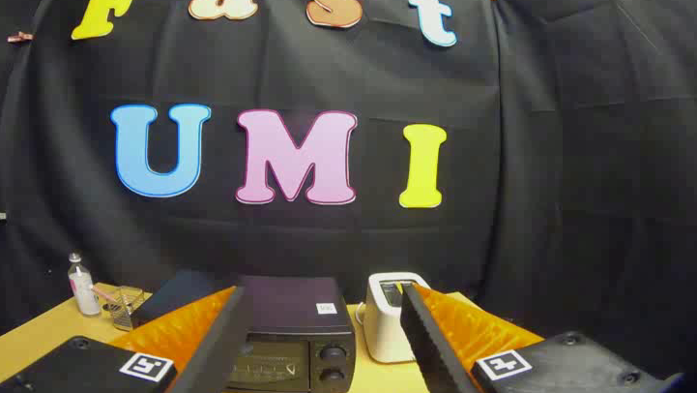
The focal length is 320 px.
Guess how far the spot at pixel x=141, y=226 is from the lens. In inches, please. 31.1 in
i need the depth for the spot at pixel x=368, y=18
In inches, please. 36.7 in
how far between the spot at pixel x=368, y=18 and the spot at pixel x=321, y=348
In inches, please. 42.9 in
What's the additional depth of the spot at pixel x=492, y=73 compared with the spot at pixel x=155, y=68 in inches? 13.0 in
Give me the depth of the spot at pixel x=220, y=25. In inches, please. 31.4 in
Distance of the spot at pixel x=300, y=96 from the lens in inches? 35.2 in
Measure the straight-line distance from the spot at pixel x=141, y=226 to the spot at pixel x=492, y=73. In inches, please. 55.0 in
